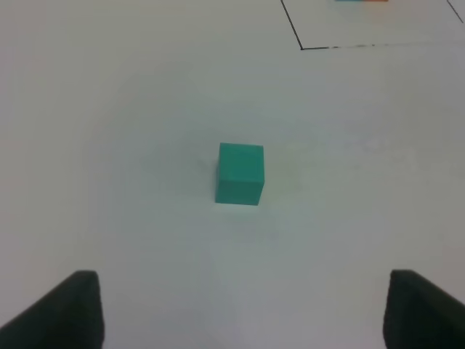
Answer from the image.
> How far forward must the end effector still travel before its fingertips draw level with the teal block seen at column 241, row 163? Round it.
About 25cm
